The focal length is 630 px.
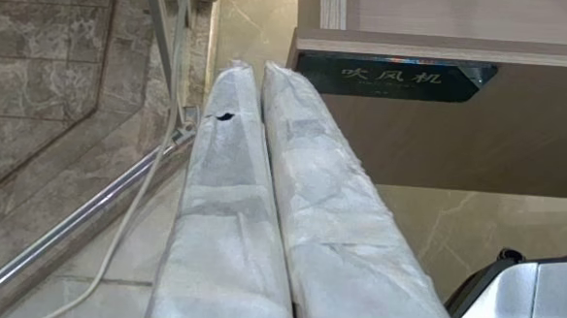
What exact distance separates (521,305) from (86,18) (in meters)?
0.522

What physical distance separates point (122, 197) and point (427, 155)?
35.5 centimetres

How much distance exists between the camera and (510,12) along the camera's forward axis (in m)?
0.498

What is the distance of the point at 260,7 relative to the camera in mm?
745

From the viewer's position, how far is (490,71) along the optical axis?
0.298m

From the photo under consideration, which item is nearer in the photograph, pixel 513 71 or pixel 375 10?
pixel 513 71

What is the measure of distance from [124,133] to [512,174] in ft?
1.307

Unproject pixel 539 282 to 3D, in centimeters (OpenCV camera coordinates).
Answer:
(17.6, 8.6, 48.0)

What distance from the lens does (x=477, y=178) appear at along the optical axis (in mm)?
423

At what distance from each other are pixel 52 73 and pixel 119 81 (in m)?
0.075

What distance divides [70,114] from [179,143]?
12.8 centimetres

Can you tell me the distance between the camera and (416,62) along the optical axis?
0.954 ft

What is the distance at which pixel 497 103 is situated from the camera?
1.072 feet

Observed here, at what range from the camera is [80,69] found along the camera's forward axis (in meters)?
0.680

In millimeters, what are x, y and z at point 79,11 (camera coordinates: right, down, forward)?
(-239, -172, 701)

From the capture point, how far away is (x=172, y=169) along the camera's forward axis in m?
0.662

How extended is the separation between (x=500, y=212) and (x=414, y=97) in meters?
0.405

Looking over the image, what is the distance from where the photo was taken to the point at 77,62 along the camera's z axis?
0.681 metres

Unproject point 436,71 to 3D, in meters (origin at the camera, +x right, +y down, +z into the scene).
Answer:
(0.068, -0.041, 0.298)
